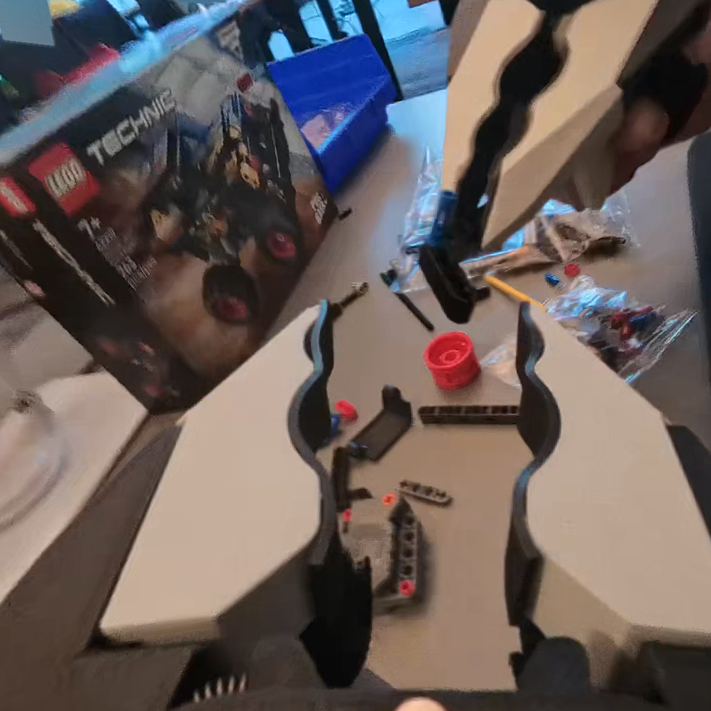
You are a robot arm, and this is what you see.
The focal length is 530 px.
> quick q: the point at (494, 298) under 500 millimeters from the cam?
Yes.
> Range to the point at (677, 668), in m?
About 0.053 meters.
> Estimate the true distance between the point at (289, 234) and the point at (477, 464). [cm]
About 29.6 centimeters.
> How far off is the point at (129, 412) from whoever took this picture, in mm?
About 443 millimeters.
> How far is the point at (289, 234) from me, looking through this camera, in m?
About 0.488 meters.
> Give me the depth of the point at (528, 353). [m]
About 0.113 meters.
